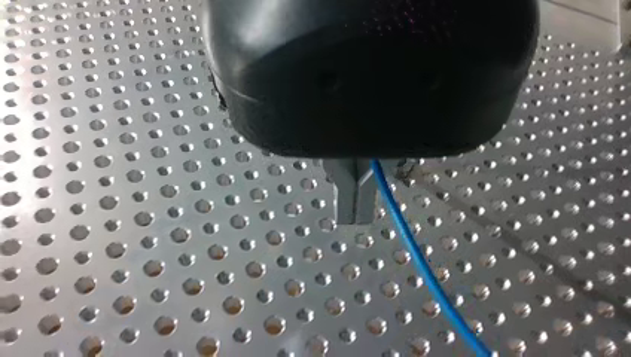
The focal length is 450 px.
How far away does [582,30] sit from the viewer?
0.395 meters

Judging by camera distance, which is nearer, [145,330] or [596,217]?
[145,330]

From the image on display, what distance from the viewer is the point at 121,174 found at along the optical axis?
0.234m

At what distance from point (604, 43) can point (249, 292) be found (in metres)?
0.373

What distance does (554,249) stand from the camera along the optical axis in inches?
9.45

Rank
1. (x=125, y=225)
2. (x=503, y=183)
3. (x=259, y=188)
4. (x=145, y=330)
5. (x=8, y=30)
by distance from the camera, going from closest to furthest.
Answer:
(x=145, y=330)
(x=125, y=225)
(x=259, y=188)
(x=503, y=183)
(x=8, y=30)

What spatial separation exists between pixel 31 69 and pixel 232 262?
0.184 metres

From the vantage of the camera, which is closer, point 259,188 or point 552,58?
point 259,188

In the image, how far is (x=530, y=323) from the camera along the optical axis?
0.211m

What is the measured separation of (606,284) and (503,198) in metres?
0.066

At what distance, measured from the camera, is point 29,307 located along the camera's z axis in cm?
18.6

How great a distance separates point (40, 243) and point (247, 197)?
0.096 meters

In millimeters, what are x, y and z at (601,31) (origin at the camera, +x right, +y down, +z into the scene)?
(248, -142, 399)

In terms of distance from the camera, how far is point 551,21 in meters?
0.399

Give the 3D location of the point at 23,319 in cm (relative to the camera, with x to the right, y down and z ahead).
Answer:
(-12.0, 5.1, 18.3)

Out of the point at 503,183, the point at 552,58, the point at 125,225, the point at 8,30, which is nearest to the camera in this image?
the point at 125,225

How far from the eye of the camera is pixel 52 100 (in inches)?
10.24

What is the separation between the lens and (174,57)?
29.9 centimetres

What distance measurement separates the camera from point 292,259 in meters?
0.216

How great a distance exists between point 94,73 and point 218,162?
0.339ft

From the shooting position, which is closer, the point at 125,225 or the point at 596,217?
the point at 125,225

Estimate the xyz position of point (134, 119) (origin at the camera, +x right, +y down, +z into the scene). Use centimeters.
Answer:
(-10.6, -4.2, 25.9)

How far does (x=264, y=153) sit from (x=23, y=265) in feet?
0.416
